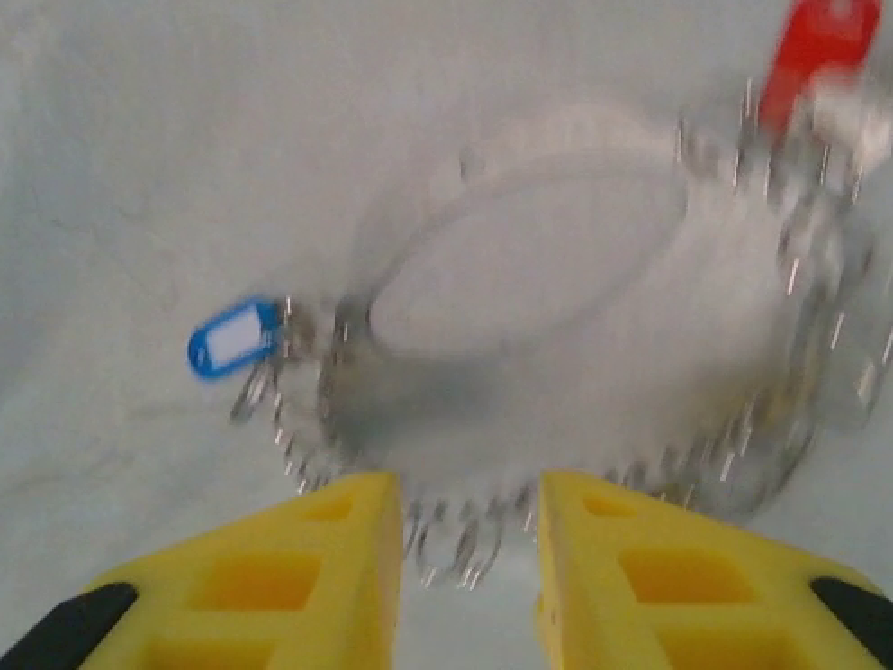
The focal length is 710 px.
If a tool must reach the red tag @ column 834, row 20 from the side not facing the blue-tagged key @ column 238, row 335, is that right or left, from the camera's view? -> right
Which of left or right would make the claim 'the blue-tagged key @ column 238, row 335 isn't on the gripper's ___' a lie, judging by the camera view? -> left
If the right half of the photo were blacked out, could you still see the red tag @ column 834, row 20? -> no
